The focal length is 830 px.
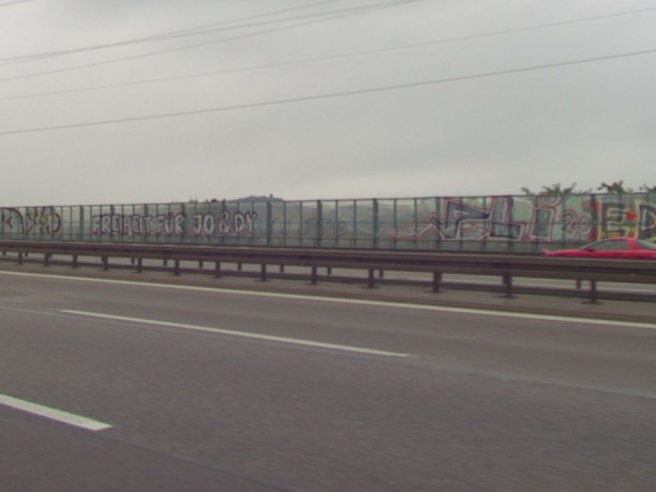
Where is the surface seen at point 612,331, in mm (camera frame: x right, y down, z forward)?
(3387, 988, 10290)

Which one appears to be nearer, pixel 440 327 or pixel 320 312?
pixel 440 327

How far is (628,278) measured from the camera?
11.9m

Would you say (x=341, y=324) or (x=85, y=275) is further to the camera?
(x=85, y=275)

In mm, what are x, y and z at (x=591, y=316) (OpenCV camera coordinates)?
(3544, 916, 11603)

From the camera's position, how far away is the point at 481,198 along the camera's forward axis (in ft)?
117

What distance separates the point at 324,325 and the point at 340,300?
3105 millimetres

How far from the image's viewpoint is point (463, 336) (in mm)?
9804

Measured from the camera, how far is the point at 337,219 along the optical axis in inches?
1603

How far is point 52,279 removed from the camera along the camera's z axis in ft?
62.1

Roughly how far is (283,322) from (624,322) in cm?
436

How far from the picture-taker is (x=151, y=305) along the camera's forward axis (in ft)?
42.8

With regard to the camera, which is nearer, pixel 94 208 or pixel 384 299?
pixel 384 299

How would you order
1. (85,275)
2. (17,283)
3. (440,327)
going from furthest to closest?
1. (85,275)
2. (17,283)
3. (440,327)

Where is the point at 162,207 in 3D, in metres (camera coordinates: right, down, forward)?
(-10.01, -2.20, 49.05)

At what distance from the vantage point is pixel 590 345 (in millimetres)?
9130

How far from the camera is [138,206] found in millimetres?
50283

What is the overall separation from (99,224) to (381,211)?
2223 centimetres

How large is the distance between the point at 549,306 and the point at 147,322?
5.66 m

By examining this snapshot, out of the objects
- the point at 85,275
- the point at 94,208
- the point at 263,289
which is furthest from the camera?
the point at 94,208

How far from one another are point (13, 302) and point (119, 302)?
6.06ft

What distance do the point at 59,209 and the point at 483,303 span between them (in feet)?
157

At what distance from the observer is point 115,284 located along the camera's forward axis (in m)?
17.1
